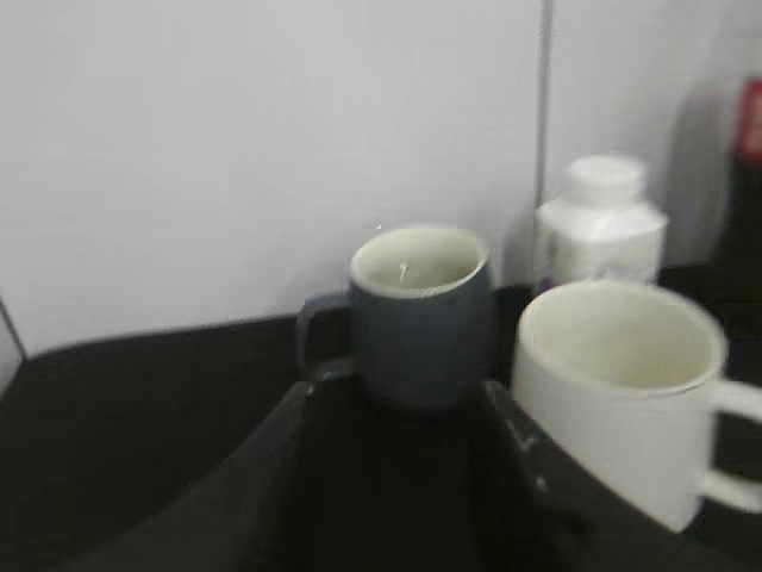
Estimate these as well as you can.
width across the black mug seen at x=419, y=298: 10.7 cm
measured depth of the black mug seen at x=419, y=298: 29.4 cm
